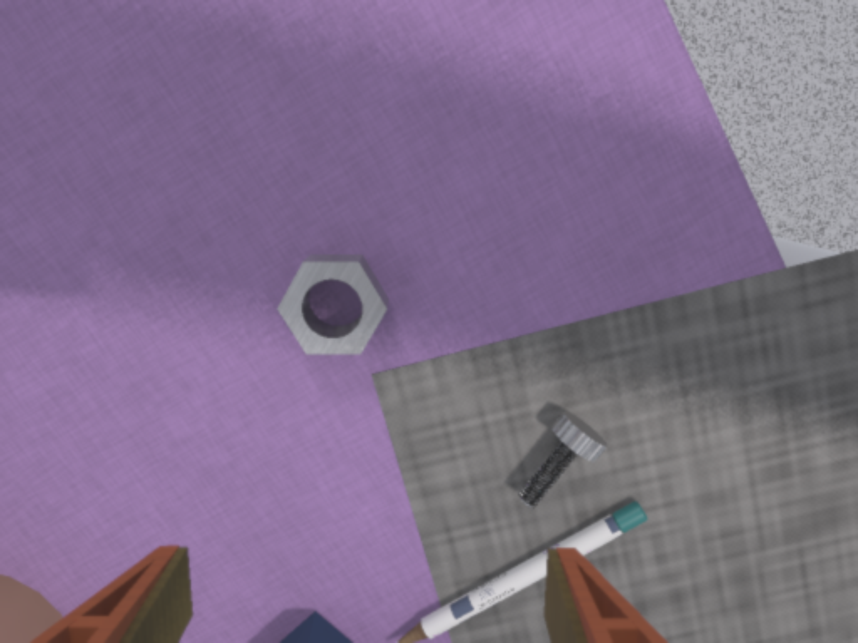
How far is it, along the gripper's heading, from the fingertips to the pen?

Approx. 17.1cm.

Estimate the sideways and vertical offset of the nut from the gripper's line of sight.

Left 3.2cm, then up 1.0cm.

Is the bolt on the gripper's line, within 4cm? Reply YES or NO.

NO.

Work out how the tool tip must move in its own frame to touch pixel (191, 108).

Left 8.3cm, then up 10.0cm, then forward 17.4cm.

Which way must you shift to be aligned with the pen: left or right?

Right.

